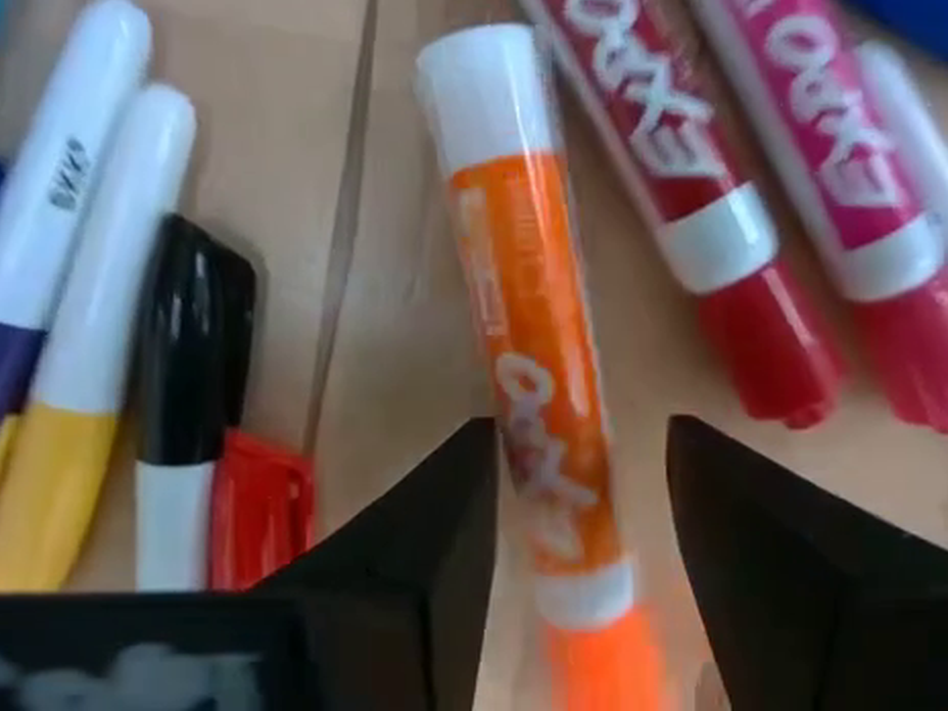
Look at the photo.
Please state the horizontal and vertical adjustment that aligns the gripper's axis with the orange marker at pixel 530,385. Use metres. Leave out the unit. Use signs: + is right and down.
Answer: (-0.011, -0.015)
